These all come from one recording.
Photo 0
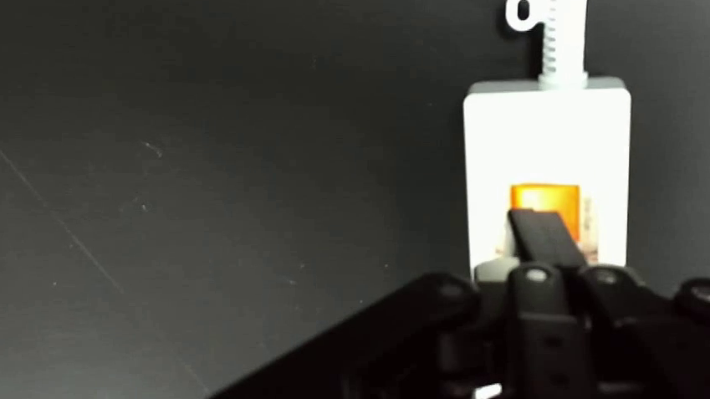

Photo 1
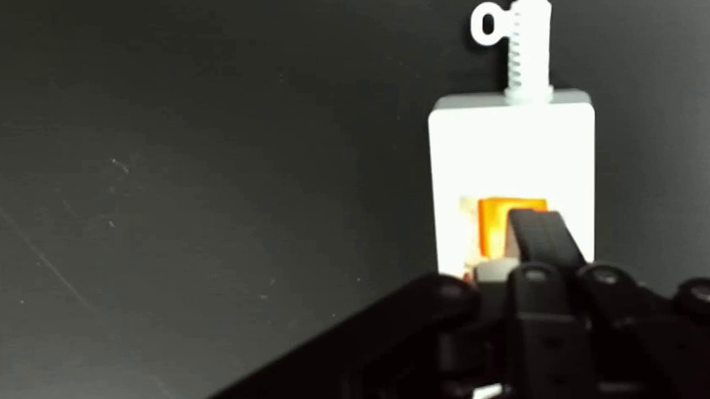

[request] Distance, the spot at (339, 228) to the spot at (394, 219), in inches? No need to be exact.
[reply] Roughly 1 in.
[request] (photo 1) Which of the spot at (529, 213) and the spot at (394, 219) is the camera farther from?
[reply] Looks like the spot at (394, 219).
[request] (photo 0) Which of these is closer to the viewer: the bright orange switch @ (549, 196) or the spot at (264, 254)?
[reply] The nearer one is the bright orange switch @ (549, 196).
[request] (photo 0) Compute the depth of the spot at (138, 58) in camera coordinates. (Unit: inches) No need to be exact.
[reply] Estimated at 10 in.
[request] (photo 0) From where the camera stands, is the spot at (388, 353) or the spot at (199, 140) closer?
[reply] The spot at (388, 353).
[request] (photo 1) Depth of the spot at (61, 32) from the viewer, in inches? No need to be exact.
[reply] It's roughly 10 in from the lens.
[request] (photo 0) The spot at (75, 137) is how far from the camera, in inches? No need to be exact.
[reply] Maybe 11 in.
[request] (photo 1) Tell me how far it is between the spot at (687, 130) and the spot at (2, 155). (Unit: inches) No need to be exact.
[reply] Around 11 in.
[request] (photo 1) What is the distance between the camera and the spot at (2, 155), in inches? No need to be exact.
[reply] Looks like 11 in.
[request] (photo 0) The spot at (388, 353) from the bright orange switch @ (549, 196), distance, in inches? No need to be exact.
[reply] My estimate is 4 in.
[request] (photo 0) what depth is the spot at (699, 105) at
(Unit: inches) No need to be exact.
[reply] 8 in from the camera.
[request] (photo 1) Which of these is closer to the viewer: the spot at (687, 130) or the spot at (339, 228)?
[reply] It looks like the spot at (687, 130) is nearer.
